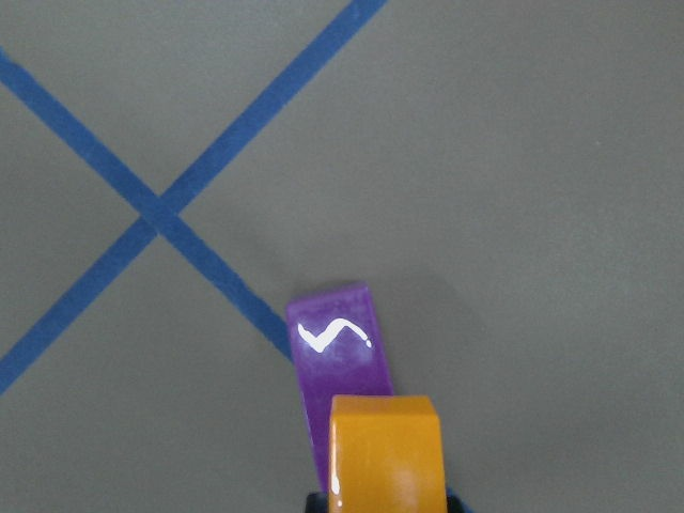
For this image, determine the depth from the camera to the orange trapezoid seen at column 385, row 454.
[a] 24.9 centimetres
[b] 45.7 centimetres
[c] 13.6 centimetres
c
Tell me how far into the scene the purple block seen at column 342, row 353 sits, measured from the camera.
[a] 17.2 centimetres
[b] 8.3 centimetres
a
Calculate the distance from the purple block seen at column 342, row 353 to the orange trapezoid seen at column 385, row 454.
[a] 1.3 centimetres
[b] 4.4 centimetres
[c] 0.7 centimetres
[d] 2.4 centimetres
b
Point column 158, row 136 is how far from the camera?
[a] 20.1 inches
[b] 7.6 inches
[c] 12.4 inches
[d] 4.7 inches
b
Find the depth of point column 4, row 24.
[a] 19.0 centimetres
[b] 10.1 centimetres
a
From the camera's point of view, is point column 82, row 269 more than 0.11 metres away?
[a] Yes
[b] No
a
